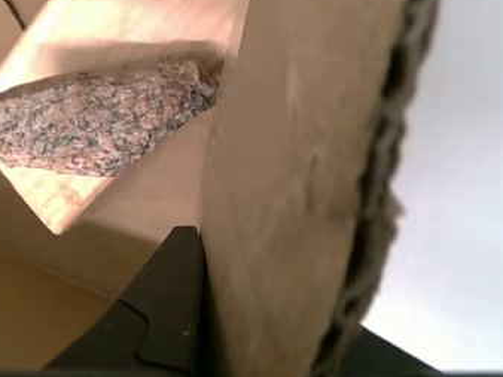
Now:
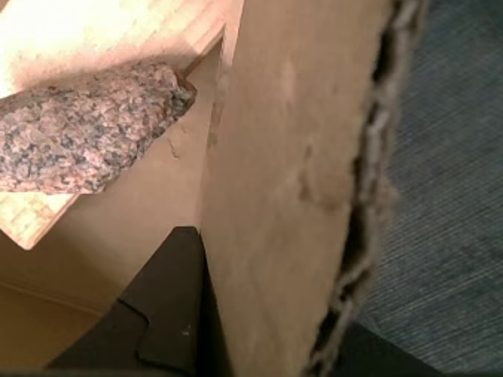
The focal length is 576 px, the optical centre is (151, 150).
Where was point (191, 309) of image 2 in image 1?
on the gripper
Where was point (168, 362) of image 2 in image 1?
on the gripper
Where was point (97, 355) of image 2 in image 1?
on the gripper
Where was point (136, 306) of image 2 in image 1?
on the gripper
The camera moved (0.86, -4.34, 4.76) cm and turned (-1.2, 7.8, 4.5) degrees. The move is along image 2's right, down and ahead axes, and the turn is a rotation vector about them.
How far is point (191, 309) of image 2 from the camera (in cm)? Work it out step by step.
Match in image 1: it moves with the camera, so can't triangulate
Depth by eye ≈ 7.1 cm
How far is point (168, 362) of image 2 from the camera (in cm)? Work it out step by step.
Match in image 1: it moves with the camera, so can't triangulate
Depth by eye ≈ 5.8 cm
